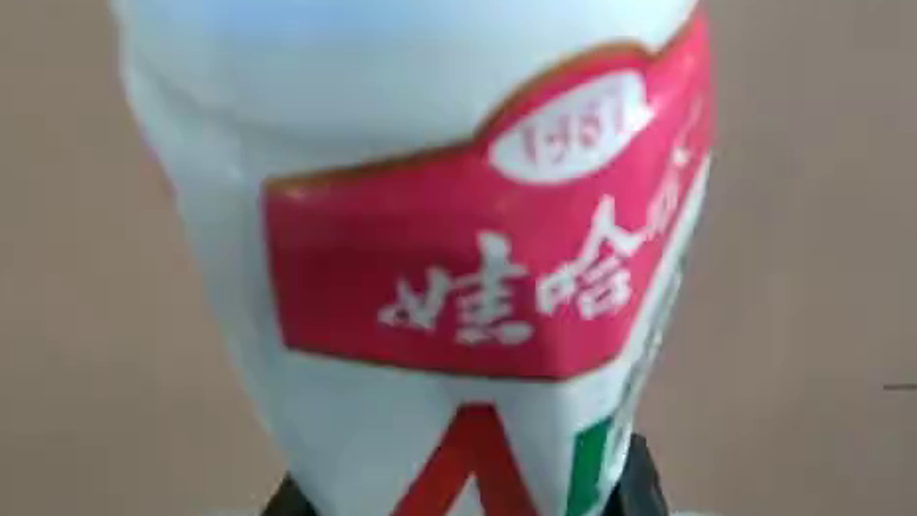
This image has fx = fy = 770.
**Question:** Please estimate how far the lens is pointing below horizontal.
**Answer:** 58°

